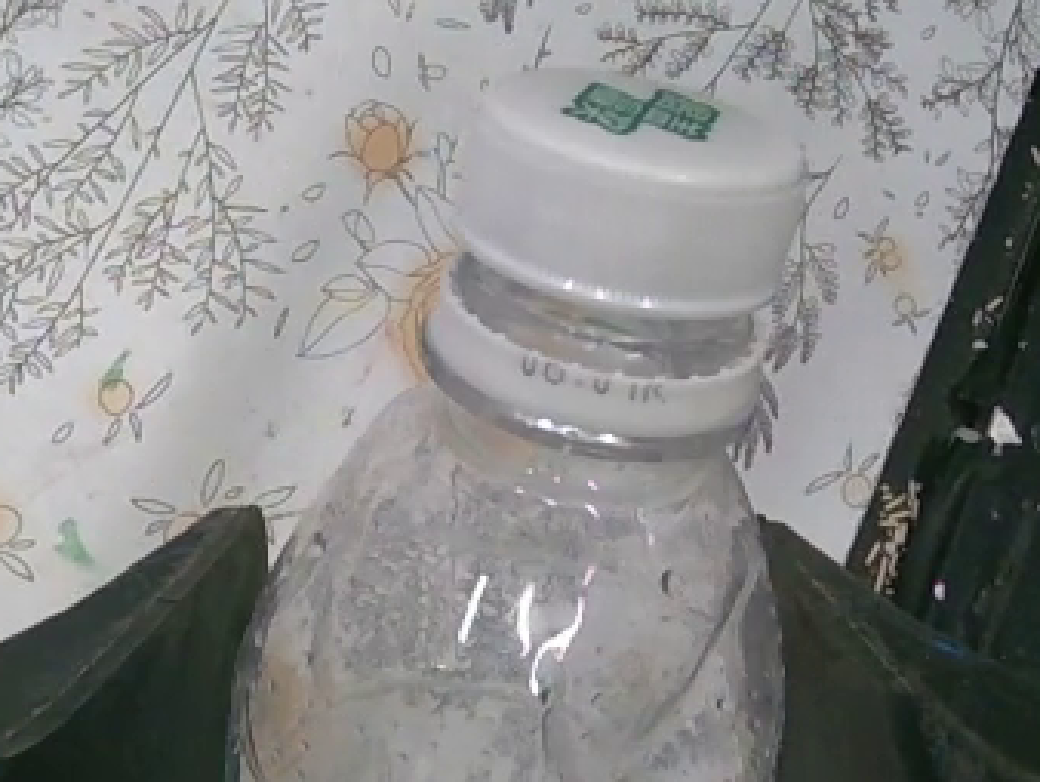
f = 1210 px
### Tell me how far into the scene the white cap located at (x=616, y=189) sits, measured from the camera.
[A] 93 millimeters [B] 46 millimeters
A

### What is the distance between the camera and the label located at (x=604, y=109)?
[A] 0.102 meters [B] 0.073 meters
A

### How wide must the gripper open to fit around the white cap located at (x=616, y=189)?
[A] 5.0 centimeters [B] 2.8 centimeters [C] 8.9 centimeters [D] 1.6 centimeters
B

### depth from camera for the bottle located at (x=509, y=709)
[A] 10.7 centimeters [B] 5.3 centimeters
A

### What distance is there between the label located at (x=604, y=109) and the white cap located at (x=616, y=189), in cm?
1.2 centimeters

